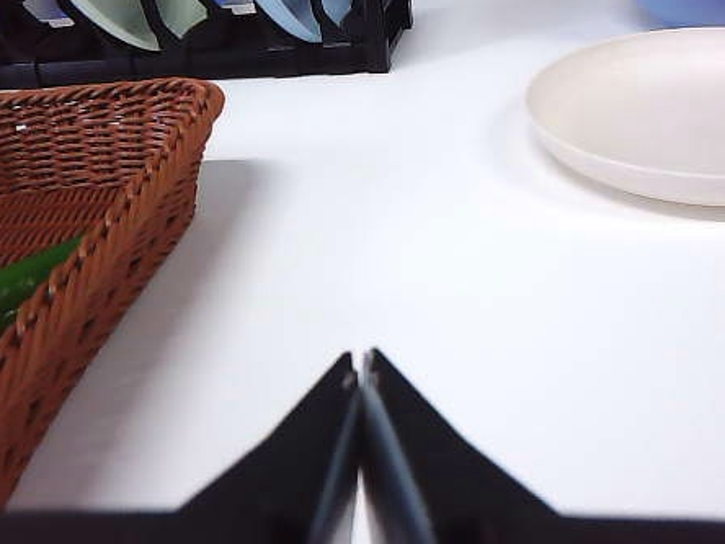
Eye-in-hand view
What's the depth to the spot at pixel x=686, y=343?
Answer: That's 11.3in.
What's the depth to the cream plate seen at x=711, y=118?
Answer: That's 16.8in.
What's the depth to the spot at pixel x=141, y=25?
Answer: That's 24.7in.
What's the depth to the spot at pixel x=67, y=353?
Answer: That's 11.5in.
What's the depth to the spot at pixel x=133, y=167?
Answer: That's 17.2in.
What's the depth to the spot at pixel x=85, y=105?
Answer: That's 16.8in.
